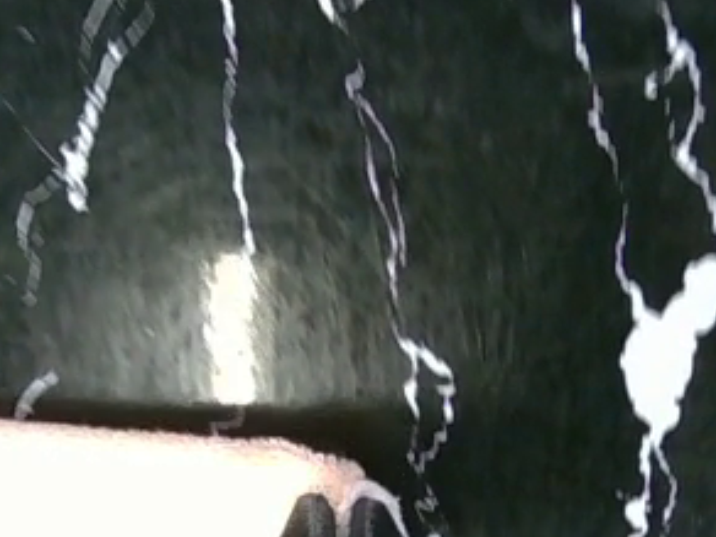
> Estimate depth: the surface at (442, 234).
around 15.2 centimetres
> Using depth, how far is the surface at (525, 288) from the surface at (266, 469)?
around 5.3 centimetres
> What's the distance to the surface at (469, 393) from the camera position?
around 15.3 centimetres
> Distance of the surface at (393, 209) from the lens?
around 15.3 centimetres
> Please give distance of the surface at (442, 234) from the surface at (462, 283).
around 0.8 centimetres
